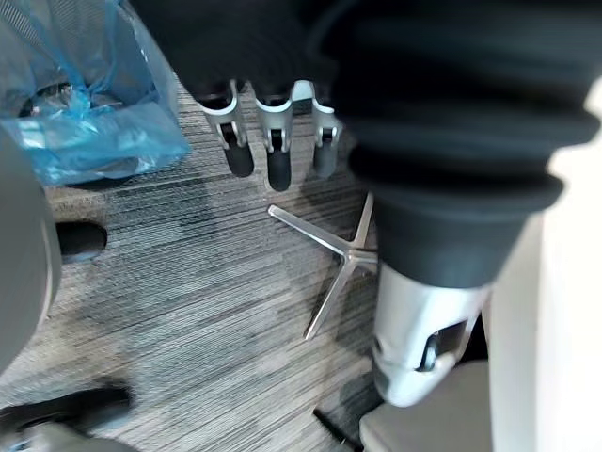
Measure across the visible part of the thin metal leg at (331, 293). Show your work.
Actual span ≈ 22.9 cm
Opposite edges: (306, 339), (351, 261)
Span in pixels = √((351 − 306)² + (339 − 261)²) = 90 px
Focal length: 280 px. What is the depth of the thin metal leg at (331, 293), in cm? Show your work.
Distance = focal length × actual span / span in pixels = 280 × 22.9 / 90 = 71.2 cm
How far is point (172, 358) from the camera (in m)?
0.572
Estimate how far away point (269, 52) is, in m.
0.064
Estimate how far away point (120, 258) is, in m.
0.523
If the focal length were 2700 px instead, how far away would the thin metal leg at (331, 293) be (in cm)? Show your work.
Distance = focal length × actual span / span in pixels = 2700 × 22.9 / 90 = 687.0 cm
